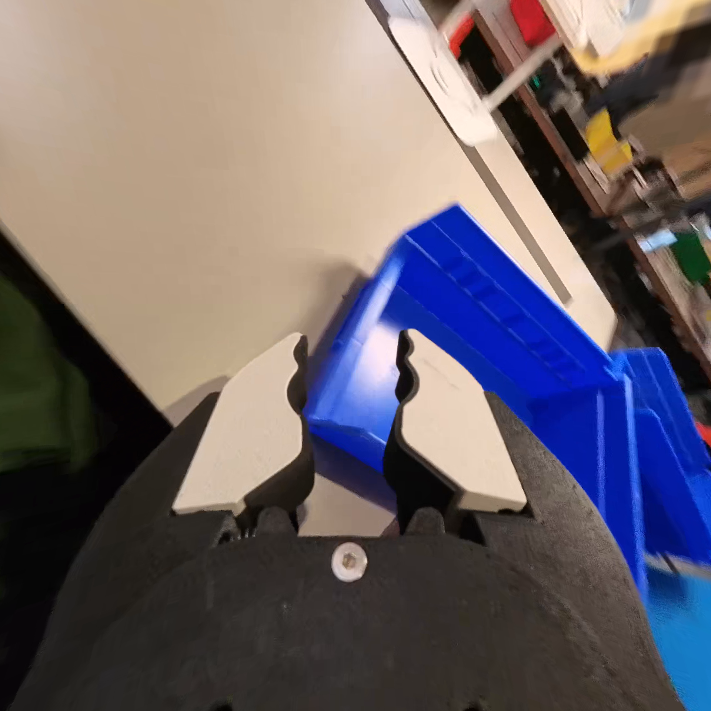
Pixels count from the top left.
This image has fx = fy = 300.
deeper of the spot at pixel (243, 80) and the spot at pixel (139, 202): The spot at pixel (243, 80).
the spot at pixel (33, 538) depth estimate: 8.5 inches.
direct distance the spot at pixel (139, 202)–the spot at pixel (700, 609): 35.4 inches.
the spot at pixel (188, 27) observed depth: 11.3 inches.
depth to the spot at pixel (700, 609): 18.3 inches.
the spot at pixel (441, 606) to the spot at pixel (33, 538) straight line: 12.4 inches.
